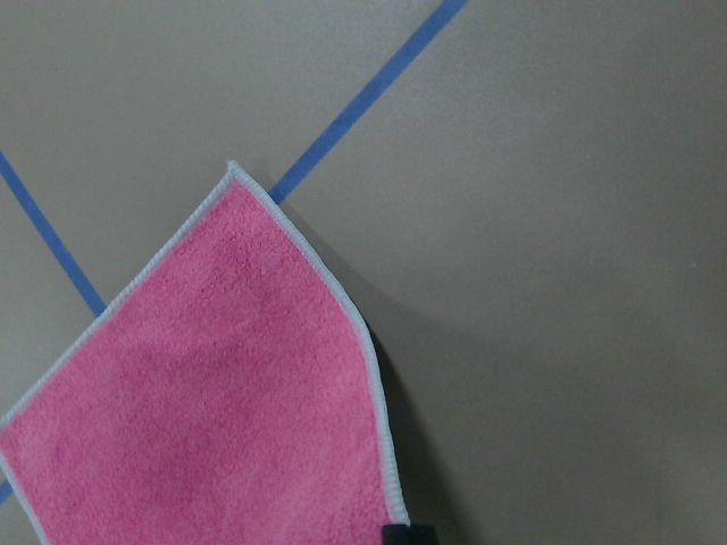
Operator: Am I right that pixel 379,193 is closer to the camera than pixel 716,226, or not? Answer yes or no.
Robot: no
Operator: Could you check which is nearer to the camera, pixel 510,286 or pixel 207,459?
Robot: pixel 510,286
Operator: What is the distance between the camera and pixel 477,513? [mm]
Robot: ~234 mm
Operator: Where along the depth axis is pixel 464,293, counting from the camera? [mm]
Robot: ~245 mm
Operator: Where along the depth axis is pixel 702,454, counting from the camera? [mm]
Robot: ~208 mm
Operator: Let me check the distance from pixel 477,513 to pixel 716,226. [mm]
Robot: ~158 mm
